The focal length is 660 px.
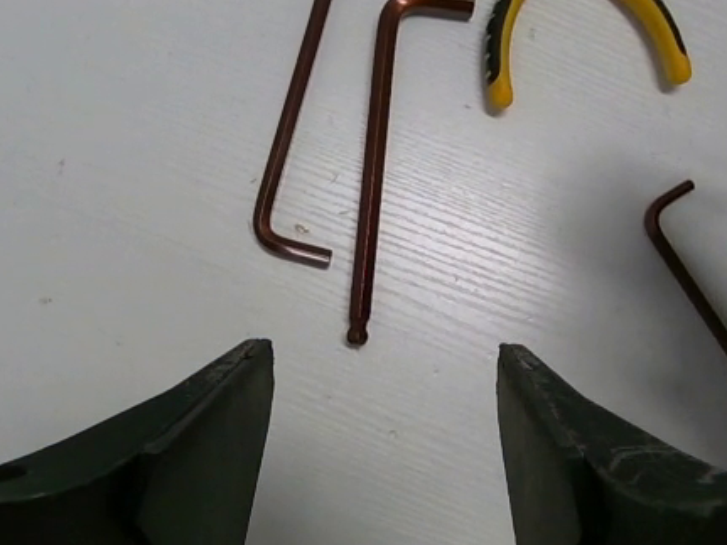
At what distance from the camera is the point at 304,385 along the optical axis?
0.308 metres

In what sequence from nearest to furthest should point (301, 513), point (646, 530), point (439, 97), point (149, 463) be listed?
point (646, 530) < point (149, 463) < point (301, 513) < point (439, 97)

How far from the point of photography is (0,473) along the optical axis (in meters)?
0.078

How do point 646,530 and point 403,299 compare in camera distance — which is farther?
point 403,299

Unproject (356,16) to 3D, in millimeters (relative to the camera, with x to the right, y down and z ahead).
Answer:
(-3, -127, 330)

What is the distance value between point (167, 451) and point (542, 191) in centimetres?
26.8

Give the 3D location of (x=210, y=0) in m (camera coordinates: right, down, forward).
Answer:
(-0.074, -0.132, 0.329)

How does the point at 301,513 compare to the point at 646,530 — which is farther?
the point at 301,513

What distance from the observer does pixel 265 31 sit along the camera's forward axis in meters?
0.327

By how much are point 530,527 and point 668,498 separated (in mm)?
48

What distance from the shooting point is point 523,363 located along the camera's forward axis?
123mm

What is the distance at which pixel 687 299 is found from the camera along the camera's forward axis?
31.7 centimetres

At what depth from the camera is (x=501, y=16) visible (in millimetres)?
319

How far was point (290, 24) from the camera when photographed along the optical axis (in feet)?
1.077

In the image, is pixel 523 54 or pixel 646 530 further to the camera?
pixel 523 54

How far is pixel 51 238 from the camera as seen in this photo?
313 mm

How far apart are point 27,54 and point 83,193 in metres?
0.073

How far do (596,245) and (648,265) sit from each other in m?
0.028

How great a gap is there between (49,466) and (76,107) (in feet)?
0.913

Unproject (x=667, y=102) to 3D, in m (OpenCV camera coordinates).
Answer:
(0.155, -0.087, 0.329)

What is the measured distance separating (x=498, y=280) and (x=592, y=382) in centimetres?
6.7

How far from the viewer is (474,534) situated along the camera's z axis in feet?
0.987

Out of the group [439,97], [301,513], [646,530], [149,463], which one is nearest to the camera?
[646,530]
